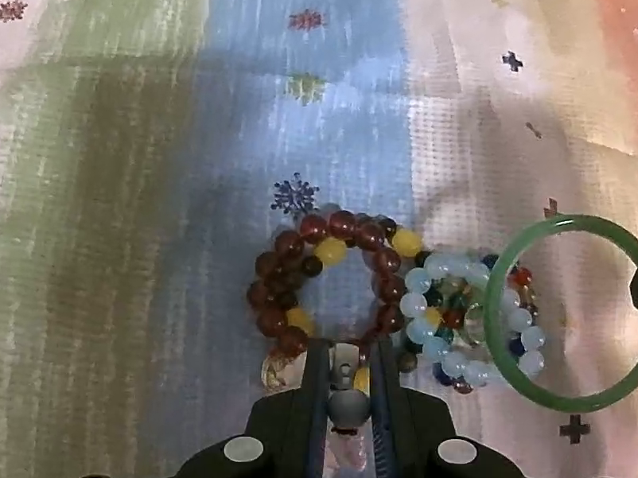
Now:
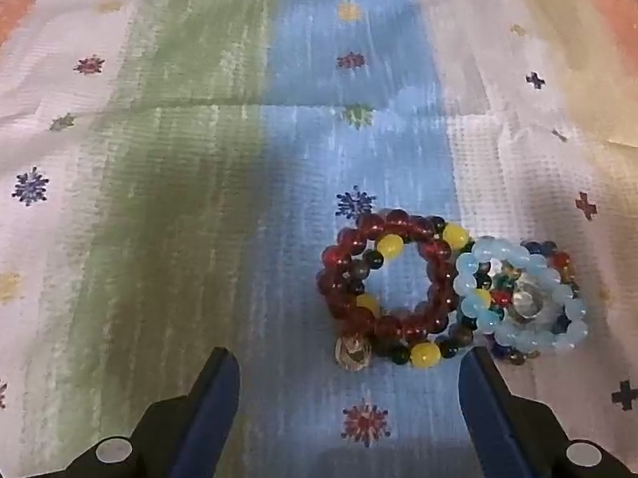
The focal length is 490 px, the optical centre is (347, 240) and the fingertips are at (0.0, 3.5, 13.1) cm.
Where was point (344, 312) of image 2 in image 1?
[274, 331]
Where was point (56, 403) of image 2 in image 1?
out of view
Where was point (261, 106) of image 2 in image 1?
[195, 70]
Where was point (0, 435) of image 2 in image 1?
out of view
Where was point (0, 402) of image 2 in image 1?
out of view
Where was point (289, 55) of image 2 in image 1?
[234, 7]
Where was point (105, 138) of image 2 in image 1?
[15, 103]
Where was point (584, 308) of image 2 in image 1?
[542, 337]
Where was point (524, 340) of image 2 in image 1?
[474, 371]
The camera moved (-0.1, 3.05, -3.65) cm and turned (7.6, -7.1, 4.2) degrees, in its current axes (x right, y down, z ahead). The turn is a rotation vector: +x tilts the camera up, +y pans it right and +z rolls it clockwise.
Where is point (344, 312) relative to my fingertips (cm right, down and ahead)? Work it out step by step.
Match in image 1: (274, 331)
Lens distortion: small
Corrected for the turn = (274, 331) rotated by (-7.6, 7.1, -4.2) degrees = (343, 402)
Disparity in y = 402 - 312 = 90 px
Pixels from centre = 402 - 240 = 162 px
Depth = (focal length * move down - pixels from centre * move ahead) / disparity = (490 * 3.05 - 162 * (-3.65)) / 90 = (1494.5 - (-591.3)) / 90 = 2085.8 / 90 = 23.2 cm
Right of the camera = (x - centre x) * depth / focal length = (344 - 347) * 23.2 / 490 = -0.1 cm
Down from the camera = (y - centre y) * depth / focal length = (312 - 240) * 23.2 / 490 = 3.4 cm
Offset = (right, down, depth) - fingertips = (-0.1, 3.4, 23.2) - (0.0, 3.5, 13.1) = (-0.1, -0.1, 10.1) cm
Between the fingers? no
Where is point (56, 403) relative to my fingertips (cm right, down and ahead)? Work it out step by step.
Match in image 1: out of view, so can't triangulate
Estimated depth ≈ 18.9 cm
Right of the camera ≈ -13.5 cm
Down from the camera ≈ 7.6 cm
Offset = (right, down, depth) - fingertips = (-13.5, 7.6, 18.9) - (0.0, 3.5, 13.1) = (-13.5, 4.1, 5.8) cm
Between the fingers? no
